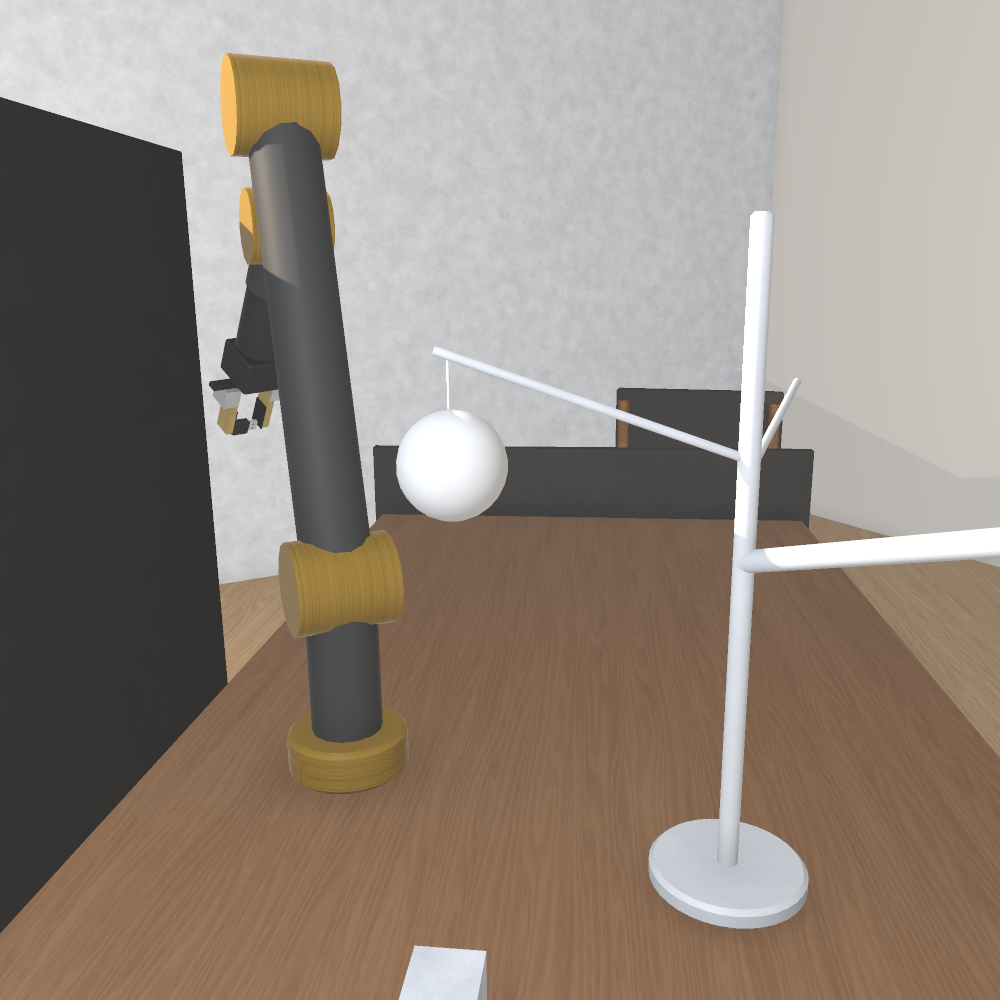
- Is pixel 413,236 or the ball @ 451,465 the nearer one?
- The ball @ 451,465
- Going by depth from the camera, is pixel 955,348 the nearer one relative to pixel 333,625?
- No
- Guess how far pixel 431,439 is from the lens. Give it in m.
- 0.50 m
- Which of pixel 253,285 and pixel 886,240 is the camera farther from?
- Pixel 886,240
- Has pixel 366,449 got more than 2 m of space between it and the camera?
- Yes
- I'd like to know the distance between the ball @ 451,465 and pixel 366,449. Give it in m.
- 3.24 m
